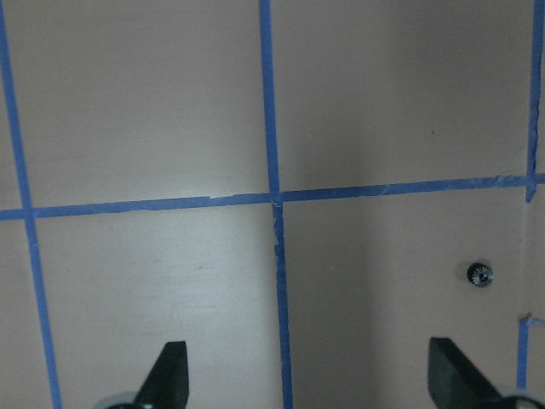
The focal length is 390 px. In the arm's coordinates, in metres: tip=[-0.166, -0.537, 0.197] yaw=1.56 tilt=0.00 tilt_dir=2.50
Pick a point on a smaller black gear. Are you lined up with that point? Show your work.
Smaller black gear: pixel (479, 273)
Going straight down, the gripper lands at: (289, 239)
Offset right in the picture: about 0.182 m
Offset up in the picture: about -0.036 m
Picture right, in the arm's axes = (cos(yaw), sin(yaw)) = (cos(1.56), sin(1.56)) = (0.011, 1.000)
Picture up, in the arm's axes = (-sin(yaw), cos(yaw)) = (-1.000, 0.011)
Move = offset right * picture right + offset up * picture up = 0.182 * (0.011, 1.000) + (-0.036) * (-1.000, 0.011) = (0.038, 0.182) m
Goal = tip + move = (-0.166, -0.537) + (0.038, 0.182) = (-0.128, -0.355) m
Length of the move = sqrt(0.038^2 + 0.182^2) = 0.186 m
Lined up (within 0.02 m)? 0.186 >= 0.02, so no
